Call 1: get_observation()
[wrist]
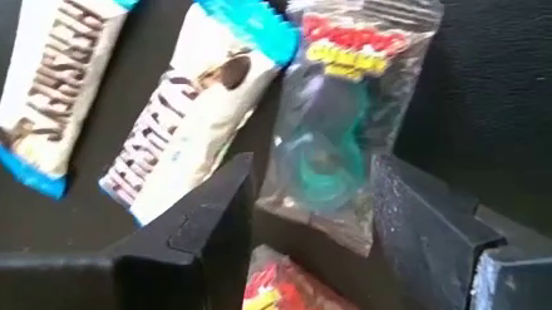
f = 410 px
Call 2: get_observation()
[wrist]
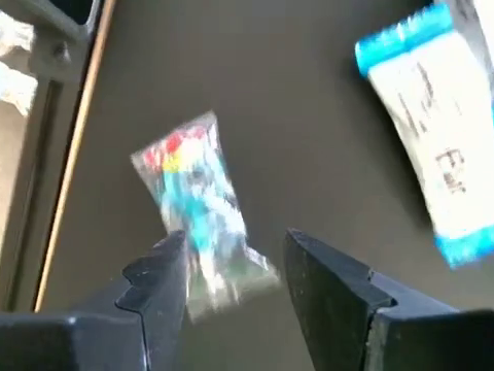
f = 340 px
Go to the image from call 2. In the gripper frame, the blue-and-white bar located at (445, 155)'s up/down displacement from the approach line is two centimetres up.
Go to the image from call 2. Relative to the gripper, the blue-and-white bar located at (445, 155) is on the right.
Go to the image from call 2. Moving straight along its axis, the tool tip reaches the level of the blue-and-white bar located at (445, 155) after three centimetres.
